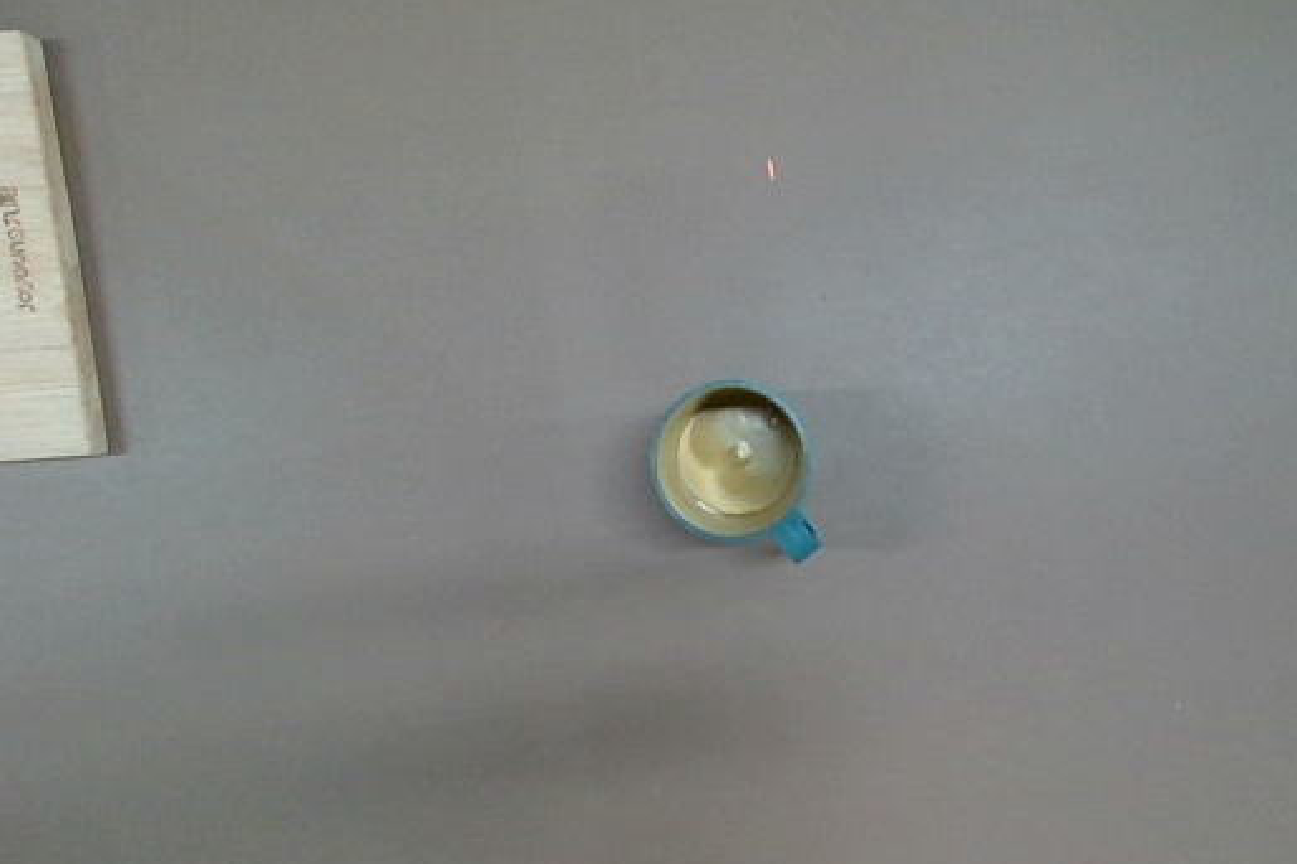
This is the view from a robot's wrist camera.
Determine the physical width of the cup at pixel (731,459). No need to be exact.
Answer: 9 cm
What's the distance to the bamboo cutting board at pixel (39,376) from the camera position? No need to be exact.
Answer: 57 cm
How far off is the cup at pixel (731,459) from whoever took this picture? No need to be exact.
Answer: 60 cm
